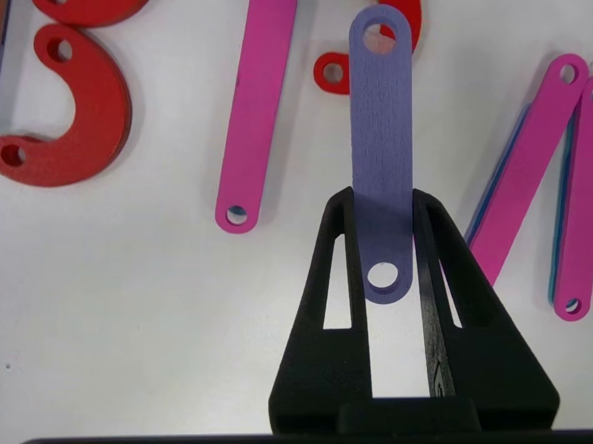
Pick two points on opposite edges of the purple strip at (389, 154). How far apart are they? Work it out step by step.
Physical size ≈ 1.8 cm
Opposite edges: (351, 154), (412, 154)
Size in pixels = 412 − 351 = 61 px
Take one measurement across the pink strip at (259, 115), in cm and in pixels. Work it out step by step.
Physical size ≈ 2.0 cm
Opposite edges: (231, 111), (276, 118)
Size in pixels = √((276 − 231)² + (118 − 111)²) = 46 px
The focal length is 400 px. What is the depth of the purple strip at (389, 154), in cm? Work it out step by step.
Depth = focal length × physical size ÷ size in pixels = 400 × 1.8 ÷ 61 = 11.8 cm
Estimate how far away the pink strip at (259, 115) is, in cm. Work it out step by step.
Depth = focal length × physical size ÷ size in pixels = 400 × 2.0 ÷ 46 = 17.4 cm
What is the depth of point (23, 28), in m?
0.169
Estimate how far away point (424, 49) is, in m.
0.191
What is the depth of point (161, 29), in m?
0.176
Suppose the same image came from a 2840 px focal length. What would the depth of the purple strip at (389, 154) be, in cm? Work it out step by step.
Depth = focal length × physical size ÷ size in pixels = 2840 × 1.8 ÷ 61 = 83.8 cm
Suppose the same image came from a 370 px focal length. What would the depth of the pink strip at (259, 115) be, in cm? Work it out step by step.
Depth = focal length × physical size ÷ size in pixels = 370 × 2.0 ÷ 46 = 16.1 cm
